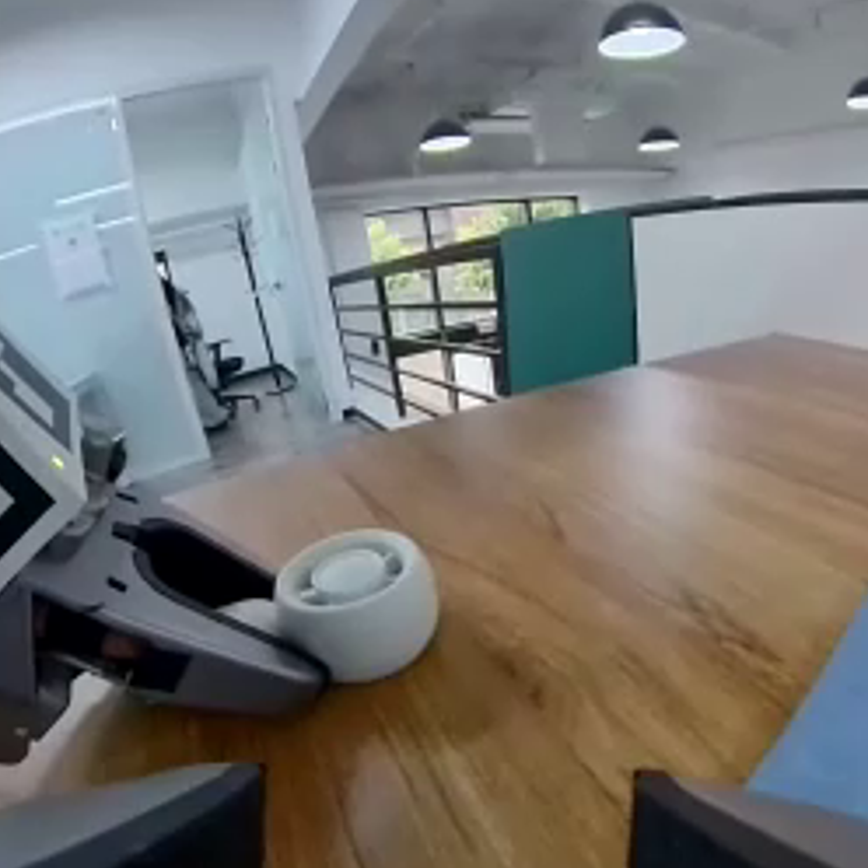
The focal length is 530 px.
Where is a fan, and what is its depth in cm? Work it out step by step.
Pixel: (355, 596)
Edge pixels: (274, 607), (439, 607)
Size in pixels = 439 - 274 = 165 px
Physical size ~ 7.0 cm
Depth = focal length * physical size / size in pixels = 530 * 7.0 / 165 = 22.5 cm
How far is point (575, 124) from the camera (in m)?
5.07
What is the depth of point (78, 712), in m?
0.22
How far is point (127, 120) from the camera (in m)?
2.73
